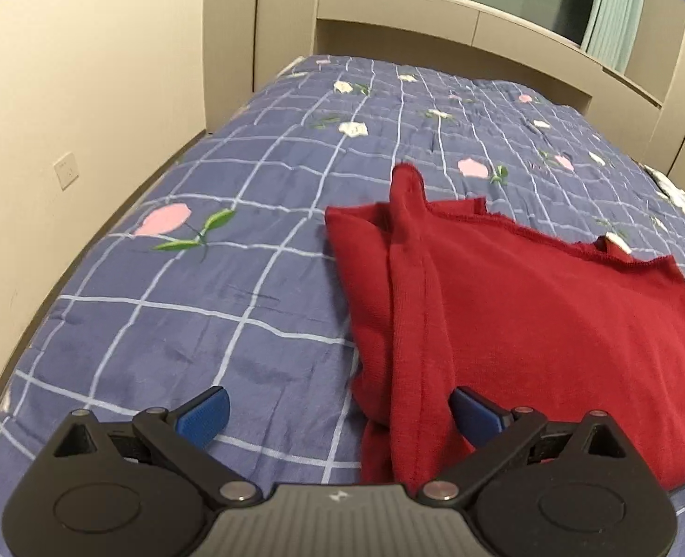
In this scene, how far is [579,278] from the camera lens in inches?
9.67

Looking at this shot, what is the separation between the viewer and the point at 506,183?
1.287 ft

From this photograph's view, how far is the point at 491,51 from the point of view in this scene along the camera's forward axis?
121.9 centimetres

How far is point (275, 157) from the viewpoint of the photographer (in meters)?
0.353

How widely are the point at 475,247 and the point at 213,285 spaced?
180 millimetres

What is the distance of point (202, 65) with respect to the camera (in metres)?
1.385

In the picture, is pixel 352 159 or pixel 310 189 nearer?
pixel 310 189

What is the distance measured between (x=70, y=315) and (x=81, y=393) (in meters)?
0.071

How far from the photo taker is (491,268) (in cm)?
21.6

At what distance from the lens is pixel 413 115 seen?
1.754 feet

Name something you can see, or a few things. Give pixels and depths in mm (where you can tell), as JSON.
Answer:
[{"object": "dark red garment", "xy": [546, 310], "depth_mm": 200}, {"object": "beige wall", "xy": [57, 147]}, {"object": "blue checked bedspread", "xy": [244, 263], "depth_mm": 229}]

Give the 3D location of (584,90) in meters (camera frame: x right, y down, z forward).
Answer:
(1.188, -0.963, 1.205)

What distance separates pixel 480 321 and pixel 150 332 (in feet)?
0.638

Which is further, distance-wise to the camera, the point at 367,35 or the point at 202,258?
the point at 367,35

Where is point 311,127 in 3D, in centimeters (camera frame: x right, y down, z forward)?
(-4.1, -20.3, 43.3)

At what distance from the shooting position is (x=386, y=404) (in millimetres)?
150

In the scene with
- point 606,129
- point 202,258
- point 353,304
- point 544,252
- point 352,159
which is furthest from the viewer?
point 606,129

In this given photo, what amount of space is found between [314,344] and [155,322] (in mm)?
96
